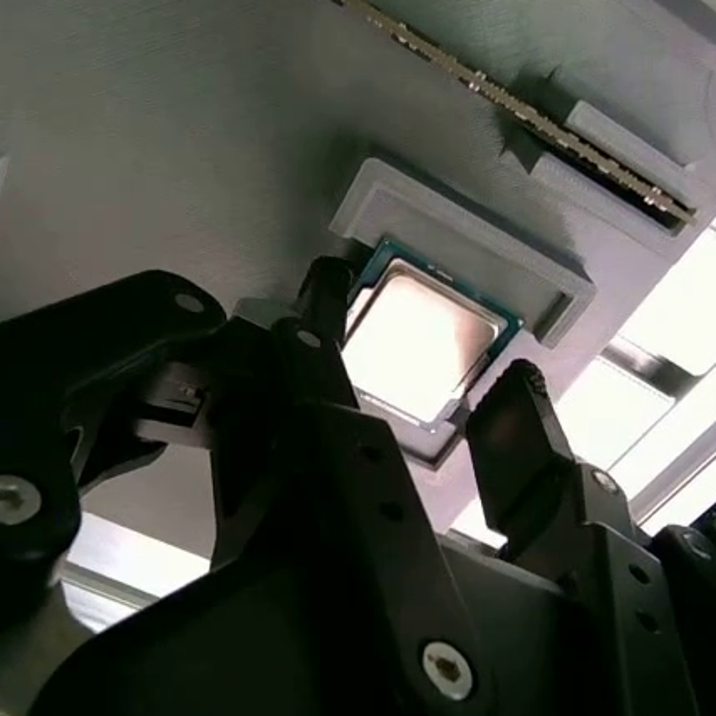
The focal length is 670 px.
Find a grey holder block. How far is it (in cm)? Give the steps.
Pixel: (386, 203)
Edge pixels: (348, 189), (580, 314)
Apparent span = sqrt((580 - 348)**2 + (314 - 189)**2) = 264 px
Real span ~ 5.8 cm
Distance from the camera = focal length * real span / apparent span = 670 * 5.8 / 264 = 14.7 cm
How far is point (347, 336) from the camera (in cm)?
14.9
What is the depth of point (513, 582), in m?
0.088
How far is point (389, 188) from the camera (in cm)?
13.2
